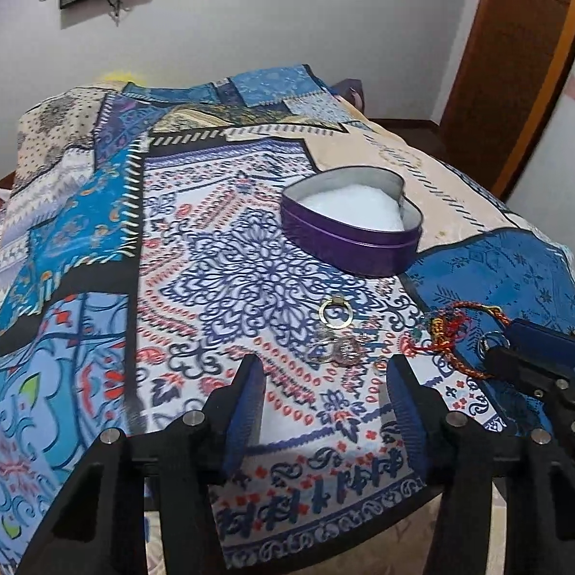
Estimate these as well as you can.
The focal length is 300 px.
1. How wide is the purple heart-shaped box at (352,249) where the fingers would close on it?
98 millimetres.
